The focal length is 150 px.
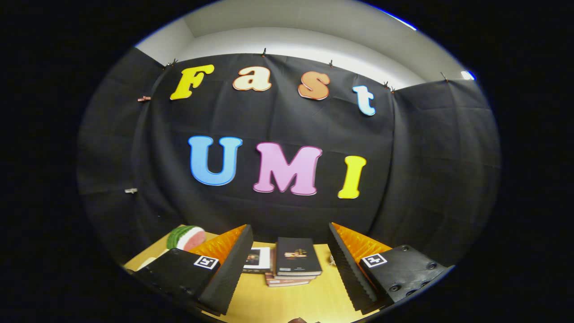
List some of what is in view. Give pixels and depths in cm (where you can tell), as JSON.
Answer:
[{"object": "black cloth wall", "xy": [426, 170]}, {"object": "table", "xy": [287, 300]}, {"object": "watermelon slice", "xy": [186, 237], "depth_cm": 46.7}, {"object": "lighter book", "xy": [260, 261], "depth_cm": 48.4}]

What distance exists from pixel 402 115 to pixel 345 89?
1.806 feet

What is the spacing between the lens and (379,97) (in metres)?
0.921

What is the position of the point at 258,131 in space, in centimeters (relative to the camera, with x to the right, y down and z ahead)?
(-18.3, -23.8, 80.7)

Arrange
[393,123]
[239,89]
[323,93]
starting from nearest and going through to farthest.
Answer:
1. [239,89]
2. [323,93]
3. [393,123]

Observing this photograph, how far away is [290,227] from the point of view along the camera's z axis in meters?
0.869

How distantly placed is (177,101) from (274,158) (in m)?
0.863

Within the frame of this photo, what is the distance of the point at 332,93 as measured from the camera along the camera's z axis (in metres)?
0.862

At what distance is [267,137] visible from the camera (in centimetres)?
81.6

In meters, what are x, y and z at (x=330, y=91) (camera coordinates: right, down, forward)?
(0.273, -0.599, 0.859)

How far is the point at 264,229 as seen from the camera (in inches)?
33.35

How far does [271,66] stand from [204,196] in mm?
1086

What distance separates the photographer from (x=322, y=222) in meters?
0.899

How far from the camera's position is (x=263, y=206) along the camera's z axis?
839mm

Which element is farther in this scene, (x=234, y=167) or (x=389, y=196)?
(x=389, y=196)

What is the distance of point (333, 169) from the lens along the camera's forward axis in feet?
2.904

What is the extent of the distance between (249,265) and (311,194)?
1.909ft

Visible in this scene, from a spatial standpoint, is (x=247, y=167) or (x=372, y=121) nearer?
(x=247, y=167)
